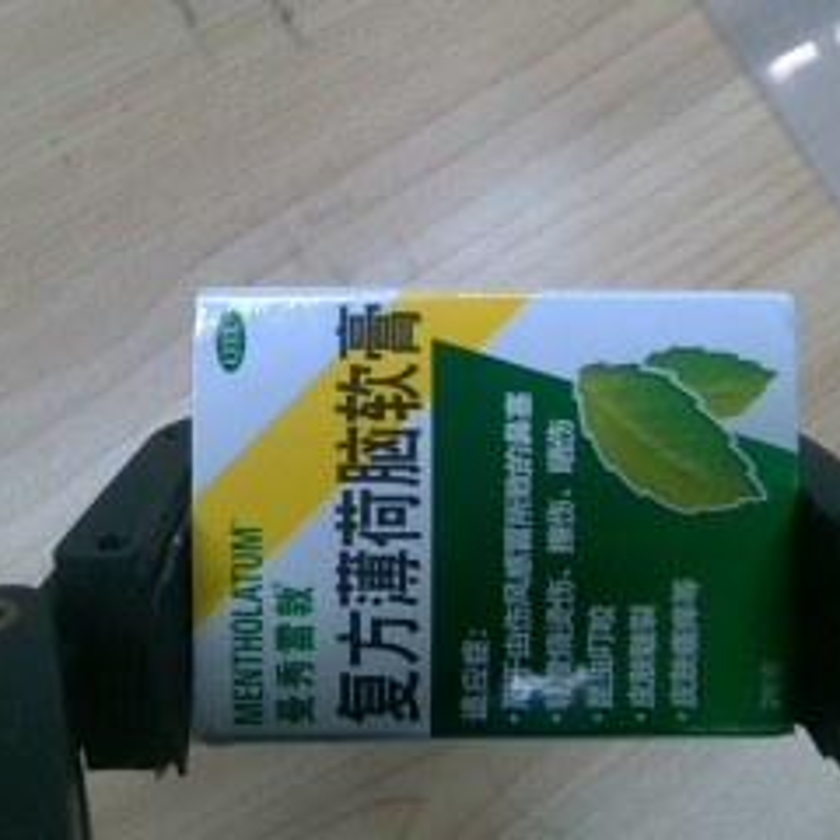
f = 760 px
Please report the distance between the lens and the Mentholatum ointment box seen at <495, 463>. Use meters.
About 0.076m.
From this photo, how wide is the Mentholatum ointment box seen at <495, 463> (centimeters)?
Best guess: 6.1cm.
